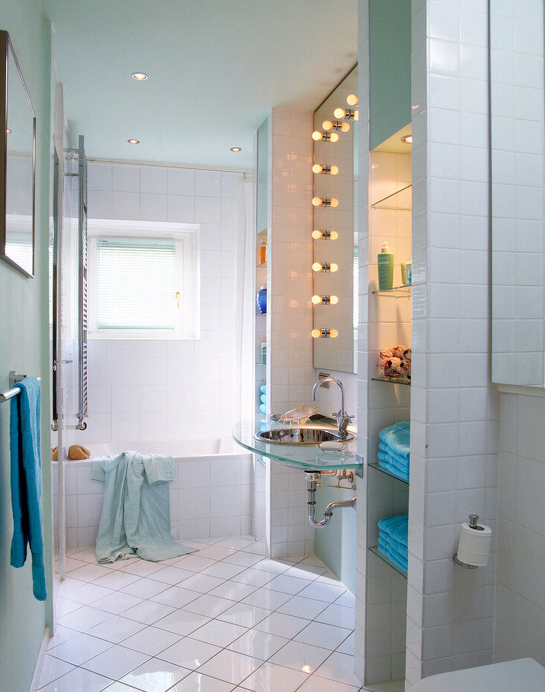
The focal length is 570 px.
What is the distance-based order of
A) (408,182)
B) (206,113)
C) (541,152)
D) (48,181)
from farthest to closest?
(206,113)
(48,181)
(408,182)
(541,152)

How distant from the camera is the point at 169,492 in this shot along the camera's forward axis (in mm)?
3626

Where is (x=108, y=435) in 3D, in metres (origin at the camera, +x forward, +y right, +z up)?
(4.21, -1.20, -0.65)

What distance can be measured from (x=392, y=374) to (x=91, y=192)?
301 cm

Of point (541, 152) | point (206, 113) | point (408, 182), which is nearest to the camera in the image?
point (541, 152)

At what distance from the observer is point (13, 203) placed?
5.13 ft

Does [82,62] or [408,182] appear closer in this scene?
[408,182]

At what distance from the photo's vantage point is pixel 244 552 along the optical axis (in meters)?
3.43

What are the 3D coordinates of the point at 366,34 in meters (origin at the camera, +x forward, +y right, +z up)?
(2.10, 0.34, 1.13)

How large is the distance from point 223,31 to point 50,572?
92.9 inches

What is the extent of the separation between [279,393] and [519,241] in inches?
74.4

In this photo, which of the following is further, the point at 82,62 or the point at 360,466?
the point at 82,62

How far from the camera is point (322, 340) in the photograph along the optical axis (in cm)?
313

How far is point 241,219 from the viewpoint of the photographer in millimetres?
3880

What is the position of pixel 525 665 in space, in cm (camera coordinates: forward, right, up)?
(127, 57, -72)

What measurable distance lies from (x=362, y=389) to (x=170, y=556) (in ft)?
6.13

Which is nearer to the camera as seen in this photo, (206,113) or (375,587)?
(375,587)

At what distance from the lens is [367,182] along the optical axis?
2.06 meters

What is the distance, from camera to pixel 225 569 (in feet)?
10.4

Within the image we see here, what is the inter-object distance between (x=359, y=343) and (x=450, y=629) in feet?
3.24

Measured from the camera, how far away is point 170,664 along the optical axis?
2.23 metres

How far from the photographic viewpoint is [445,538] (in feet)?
5.38

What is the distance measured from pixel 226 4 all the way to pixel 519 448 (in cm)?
195
